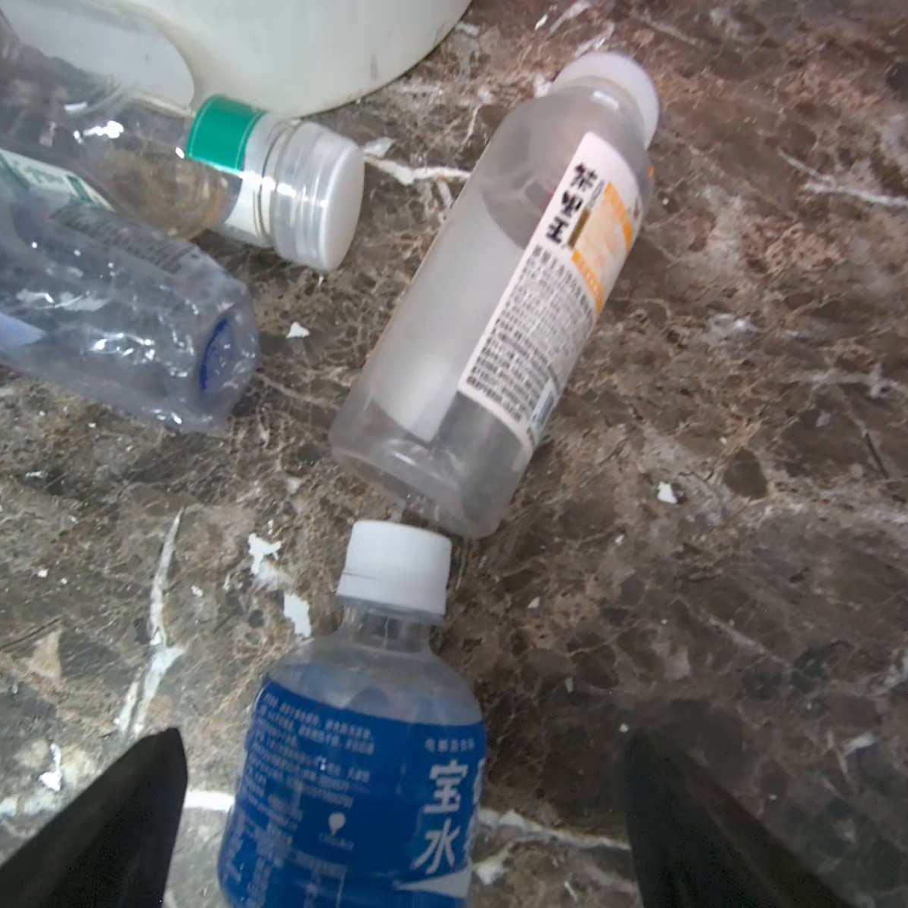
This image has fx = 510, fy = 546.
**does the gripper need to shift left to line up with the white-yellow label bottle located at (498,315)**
no

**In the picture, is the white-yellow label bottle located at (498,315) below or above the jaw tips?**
above

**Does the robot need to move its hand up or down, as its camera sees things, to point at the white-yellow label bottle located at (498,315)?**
up

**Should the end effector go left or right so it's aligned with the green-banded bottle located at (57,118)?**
left

